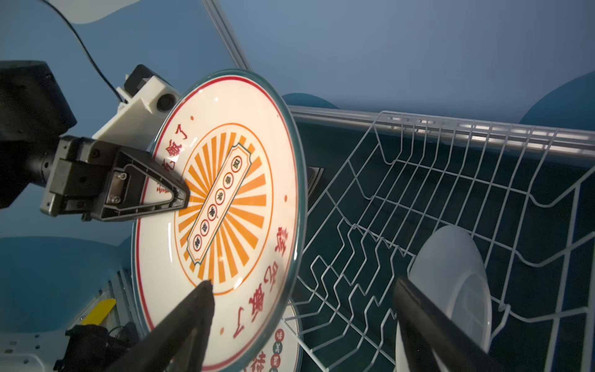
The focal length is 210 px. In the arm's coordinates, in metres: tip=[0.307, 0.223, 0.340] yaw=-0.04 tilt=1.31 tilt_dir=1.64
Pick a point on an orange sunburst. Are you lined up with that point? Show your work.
Orange sunburst: at (225, 209)
Where the gripper would land if lowered straight down: (376, 369)
Error right in the image ≈ -0.060 m
Error up in the image ≈ 0.062 m
Image right, in the arm's axes = (cos(yaw), sin(yaw)) = (cos(-0.04), sin(-0.04)) = (0.999, -0.040)
Image up, in the arm's axes = (-sin(yaw), cos(yaw)) = (0.040, 0.999)
Move = error right · image right + error up · image up = -0.060 · (0.999, -0.040) + 0.062 · (0.040, 0.999) = (-0.057, 0.064) m
Target = tip + move = (0.307, 0.223) + (-0.057, 0.064) = (0.250, 0.287) m
Length of the move = √((-0.057)² + 0.064²) = 0.086 m
Lined up (within 0.02 m)? 0.086 ≥ 0.02, so no
